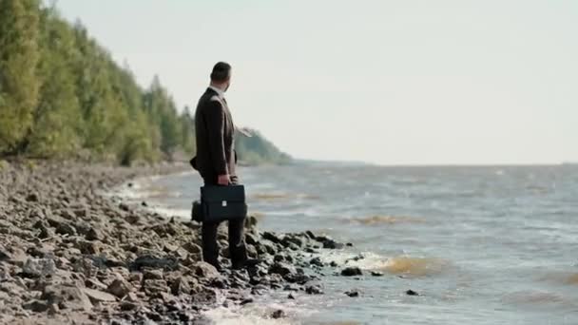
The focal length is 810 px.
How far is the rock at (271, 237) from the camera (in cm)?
1564.8
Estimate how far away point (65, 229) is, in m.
12.758
